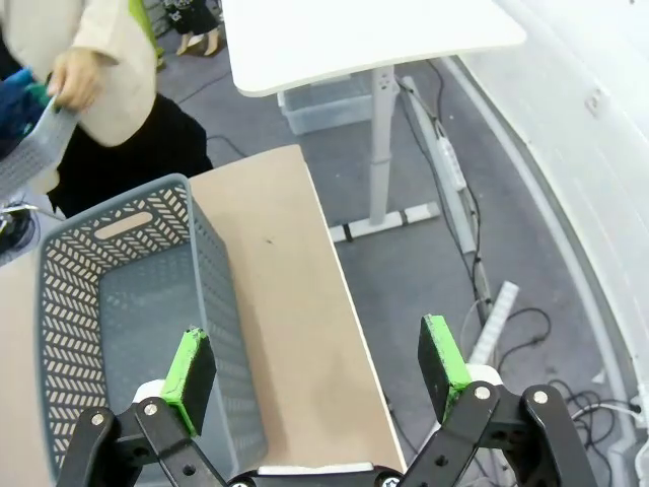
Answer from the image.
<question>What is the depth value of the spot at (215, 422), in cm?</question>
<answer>37.7 centimetres.</answer>
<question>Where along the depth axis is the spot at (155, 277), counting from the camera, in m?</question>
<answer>0.451 metres.</answer>
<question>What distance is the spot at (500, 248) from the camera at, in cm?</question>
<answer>134.8 centimetres.</answer>
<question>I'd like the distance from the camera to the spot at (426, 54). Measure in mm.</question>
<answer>585 millimetres.</answer>
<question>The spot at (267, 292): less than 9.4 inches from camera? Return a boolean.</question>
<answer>False</answer>
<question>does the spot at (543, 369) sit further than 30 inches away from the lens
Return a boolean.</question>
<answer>True</answer>
